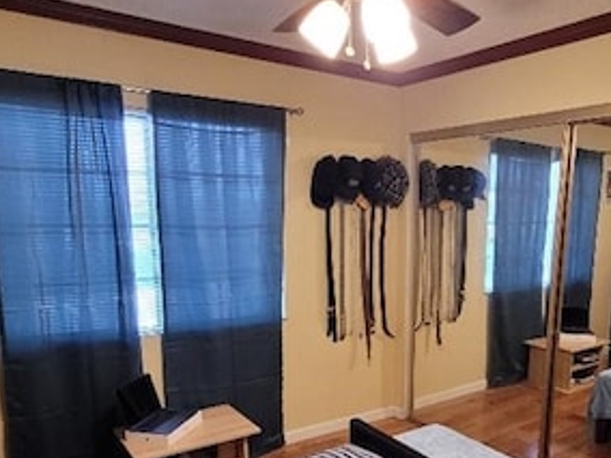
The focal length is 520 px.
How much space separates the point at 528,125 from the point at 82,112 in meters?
2.22

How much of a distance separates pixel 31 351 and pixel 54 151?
93cm

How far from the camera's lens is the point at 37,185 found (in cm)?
259

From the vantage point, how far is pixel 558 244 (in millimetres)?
2661

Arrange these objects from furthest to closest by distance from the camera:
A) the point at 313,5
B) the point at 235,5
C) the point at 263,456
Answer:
the point at 263,456 → the point at 235,5 → the point at 313,5

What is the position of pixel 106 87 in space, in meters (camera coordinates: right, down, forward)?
(-0.89, -0.61, 2.73)

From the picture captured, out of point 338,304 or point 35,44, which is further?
point 338,304

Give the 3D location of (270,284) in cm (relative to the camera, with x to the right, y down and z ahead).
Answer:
(-19, 36, 314)

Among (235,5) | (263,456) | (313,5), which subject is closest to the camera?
(313,5)

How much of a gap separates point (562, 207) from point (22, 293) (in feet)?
8.71

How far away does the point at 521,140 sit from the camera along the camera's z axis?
2.97m

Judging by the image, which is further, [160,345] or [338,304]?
[338,304]

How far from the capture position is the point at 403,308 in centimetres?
364

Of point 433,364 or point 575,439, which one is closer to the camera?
point 575,439

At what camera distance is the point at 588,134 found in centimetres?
256

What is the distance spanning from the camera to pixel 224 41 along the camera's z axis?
3056mm

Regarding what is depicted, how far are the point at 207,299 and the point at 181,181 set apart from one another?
2.11 feet

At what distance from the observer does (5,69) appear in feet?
8.44

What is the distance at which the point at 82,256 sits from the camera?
2663 mm

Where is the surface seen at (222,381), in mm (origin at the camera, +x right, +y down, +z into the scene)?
(-463, 916, 3016)

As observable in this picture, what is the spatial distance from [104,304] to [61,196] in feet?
1.75

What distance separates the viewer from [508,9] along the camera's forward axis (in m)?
2.46

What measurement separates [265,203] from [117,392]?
4.22ft
